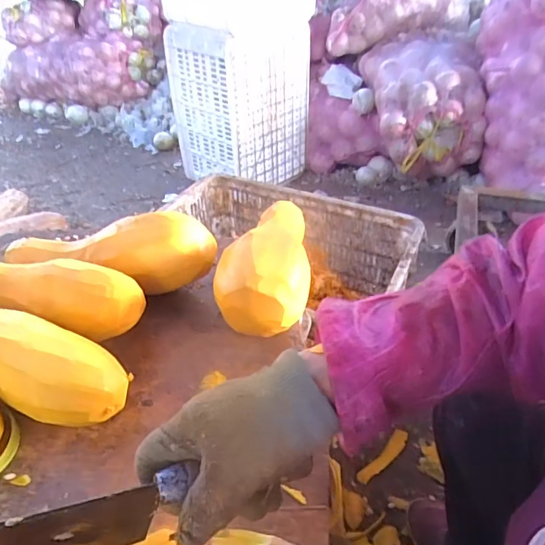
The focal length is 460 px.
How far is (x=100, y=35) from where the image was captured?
2176mm

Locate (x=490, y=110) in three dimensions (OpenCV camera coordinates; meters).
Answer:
(0.649, -0.483, 1.356)

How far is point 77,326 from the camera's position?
559 mm

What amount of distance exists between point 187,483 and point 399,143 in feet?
4.37

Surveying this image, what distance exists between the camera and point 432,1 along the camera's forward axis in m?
1.66

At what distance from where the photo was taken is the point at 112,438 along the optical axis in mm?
508

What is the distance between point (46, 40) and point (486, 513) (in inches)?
98.29

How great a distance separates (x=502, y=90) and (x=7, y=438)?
144.4cm

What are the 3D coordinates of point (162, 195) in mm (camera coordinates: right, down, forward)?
(-370, -257, 1530)

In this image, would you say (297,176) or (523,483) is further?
(297,176)

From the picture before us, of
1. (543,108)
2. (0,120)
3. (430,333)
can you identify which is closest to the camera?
(430,333)

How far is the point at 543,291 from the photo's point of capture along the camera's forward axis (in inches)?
10.95

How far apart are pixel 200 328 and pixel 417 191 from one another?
1.09 metres

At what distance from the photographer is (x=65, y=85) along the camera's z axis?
2049 mm

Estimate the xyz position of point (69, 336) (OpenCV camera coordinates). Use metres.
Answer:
(-0.235, 0.074, 0.528)

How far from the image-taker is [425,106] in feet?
4.40

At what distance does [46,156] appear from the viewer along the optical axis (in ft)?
6.08

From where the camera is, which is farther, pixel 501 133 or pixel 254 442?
pixel 501 133

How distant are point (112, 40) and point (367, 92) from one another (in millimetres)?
1324

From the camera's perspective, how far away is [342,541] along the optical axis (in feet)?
2.22

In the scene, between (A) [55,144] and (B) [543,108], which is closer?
(B) [543,108]

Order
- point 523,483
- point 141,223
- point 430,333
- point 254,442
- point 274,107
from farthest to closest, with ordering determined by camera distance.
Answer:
point 274,107 > point 523,483 > point 141,223 > point 430,333 > point 254,442

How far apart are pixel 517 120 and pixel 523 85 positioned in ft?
0.30
